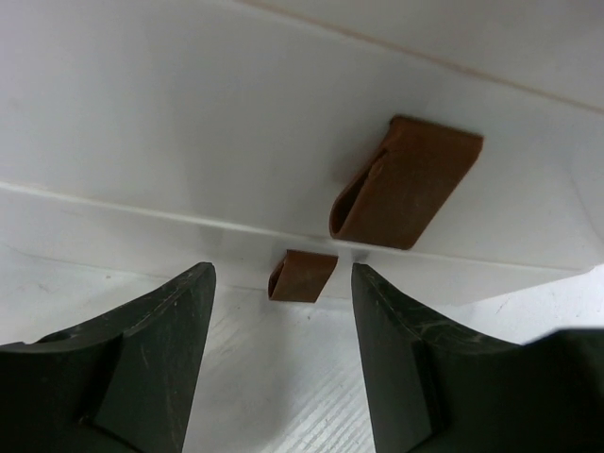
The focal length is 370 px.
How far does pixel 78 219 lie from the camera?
0.125 metres

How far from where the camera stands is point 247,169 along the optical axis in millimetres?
93

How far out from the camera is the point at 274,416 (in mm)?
172

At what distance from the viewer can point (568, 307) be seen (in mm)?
249

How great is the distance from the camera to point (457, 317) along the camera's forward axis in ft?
0.723

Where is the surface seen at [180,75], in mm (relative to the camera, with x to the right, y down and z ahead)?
(-21, -28, 68)

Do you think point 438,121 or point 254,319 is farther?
point 254,319

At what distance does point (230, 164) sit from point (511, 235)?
0.096 meters

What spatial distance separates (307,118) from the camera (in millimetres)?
76

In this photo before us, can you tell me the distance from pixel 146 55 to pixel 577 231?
13.5cm

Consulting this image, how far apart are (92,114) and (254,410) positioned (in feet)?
0.473

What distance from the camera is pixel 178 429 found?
0.343ft

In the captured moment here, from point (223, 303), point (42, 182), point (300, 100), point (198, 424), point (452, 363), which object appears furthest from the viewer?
point (223, 303)

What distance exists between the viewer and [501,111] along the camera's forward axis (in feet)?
0.239

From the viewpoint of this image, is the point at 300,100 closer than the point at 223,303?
Yes

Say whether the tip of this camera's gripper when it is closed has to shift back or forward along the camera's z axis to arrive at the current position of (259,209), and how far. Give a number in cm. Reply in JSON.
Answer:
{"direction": "back", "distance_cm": 3.7}

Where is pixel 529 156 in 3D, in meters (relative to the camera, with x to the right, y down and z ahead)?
(0.055, -0.017, 0.085)

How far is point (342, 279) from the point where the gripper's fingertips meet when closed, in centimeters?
3.6

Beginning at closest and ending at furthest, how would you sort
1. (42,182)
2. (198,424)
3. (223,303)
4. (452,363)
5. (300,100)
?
(452,363)
(300,100)
(42,182)
(198,424)
(223,303)

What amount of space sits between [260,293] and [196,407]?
6.0 centimetres

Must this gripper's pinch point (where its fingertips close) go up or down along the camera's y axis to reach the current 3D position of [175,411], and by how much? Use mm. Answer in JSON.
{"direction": "down", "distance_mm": 33}

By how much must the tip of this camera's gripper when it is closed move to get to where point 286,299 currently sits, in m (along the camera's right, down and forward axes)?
(0.002, 0.013, 0.011)

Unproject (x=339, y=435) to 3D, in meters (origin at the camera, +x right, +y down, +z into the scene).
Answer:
(0.021, 0.099, 0.177)

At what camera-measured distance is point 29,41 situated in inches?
2.48

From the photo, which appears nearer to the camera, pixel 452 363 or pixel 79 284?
pixel 452 363

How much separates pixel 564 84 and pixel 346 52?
0.041 meters
